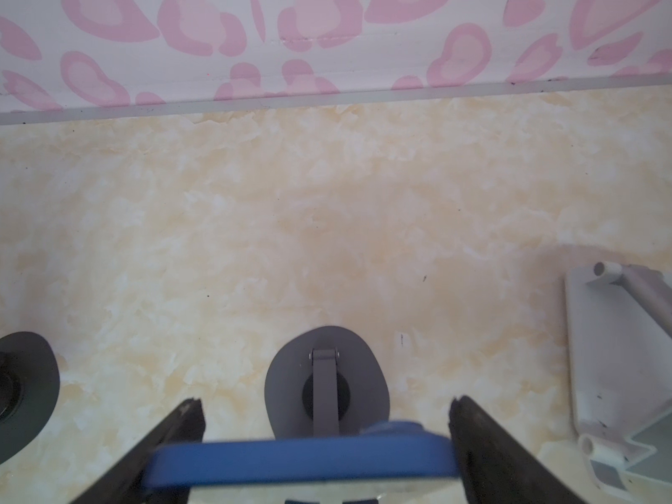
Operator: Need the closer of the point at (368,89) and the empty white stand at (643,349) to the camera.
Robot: When the point at (368,89) and the empty white stand at (643,349) are compared by distance to the camera, the closer is the empty white stand at (643,349).
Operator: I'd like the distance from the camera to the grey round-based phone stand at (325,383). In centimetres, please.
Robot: The grey round-based phone stand at (325,383) has a depth from the camera of 18.4 cm.
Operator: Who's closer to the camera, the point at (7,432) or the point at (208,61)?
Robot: Of the point at (208,61) and the point at (7,432), the one nearer the lens is the point at (7,432).
